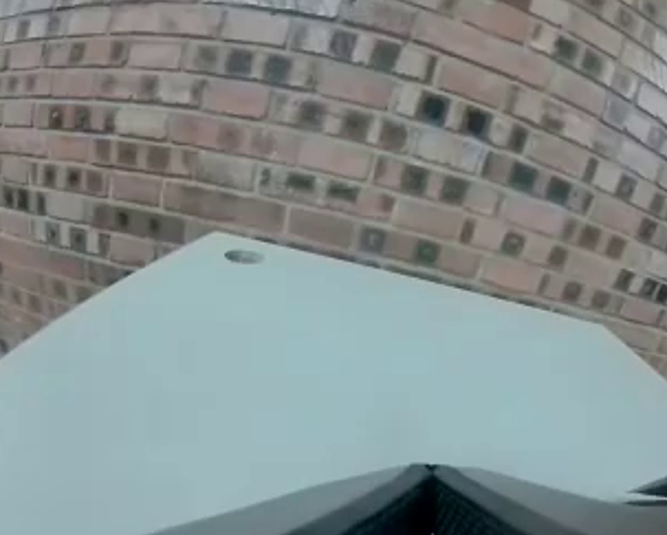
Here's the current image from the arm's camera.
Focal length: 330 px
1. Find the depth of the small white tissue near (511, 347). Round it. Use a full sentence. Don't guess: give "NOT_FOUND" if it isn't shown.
NOT_FOUND
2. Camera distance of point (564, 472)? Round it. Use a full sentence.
Point (564, 472) is at a depth of 7 inches.
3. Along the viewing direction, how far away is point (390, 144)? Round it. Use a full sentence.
The estimated depth of point (390, 144) from the camera is 21 inches.
